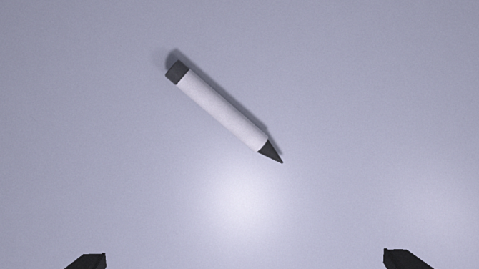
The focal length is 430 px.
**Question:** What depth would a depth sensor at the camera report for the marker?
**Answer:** Roughly 14.0 inches

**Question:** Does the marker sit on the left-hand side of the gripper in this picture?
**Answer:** Yes

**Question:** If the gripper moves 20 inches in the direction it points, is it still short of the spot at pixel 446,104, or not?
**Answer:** No

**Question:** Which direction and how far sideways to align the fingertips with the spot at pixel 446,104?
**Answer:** 7.0 inches to the right

